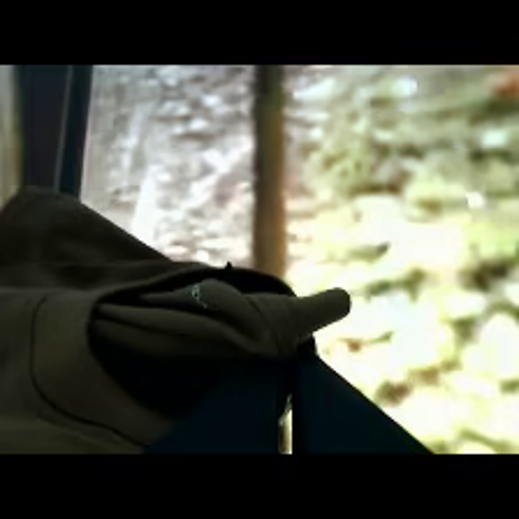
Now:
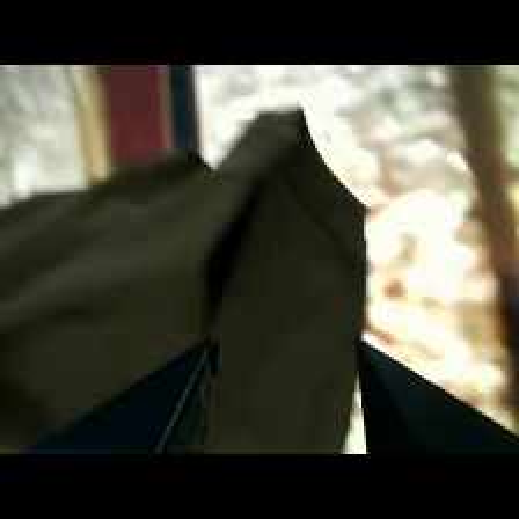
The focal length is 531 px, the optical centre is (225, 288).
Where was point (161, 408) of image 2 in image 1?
on the gripper
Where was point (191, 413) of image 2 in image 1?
on the gripper
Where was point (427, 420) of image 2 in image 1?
on the gripper
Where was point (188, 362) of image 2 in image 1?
on the gripper
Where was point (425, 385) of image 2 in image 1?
on the gripper
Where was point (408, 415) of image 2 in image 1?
on the gripper
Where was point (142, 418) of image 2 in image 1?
on the gripper
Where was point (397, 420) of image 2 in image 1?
on the gripper
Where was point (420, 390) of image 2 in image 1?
on the gripper
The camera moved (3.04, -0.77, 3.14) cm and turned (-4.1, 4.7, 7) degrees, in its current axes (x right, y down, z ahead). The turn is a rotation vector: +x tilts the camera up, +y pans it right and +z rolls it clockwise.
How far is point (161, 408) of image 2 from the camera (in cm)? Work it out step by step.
In image 1: it moves with the camera, so can't triangulate
Depth by eye ≈ 11.7 cm
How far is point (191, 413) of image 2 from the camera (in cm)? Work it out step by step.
In image 1: it moves with the camera, so can't triangulate
Depth by eye ≈ 13.4 cm
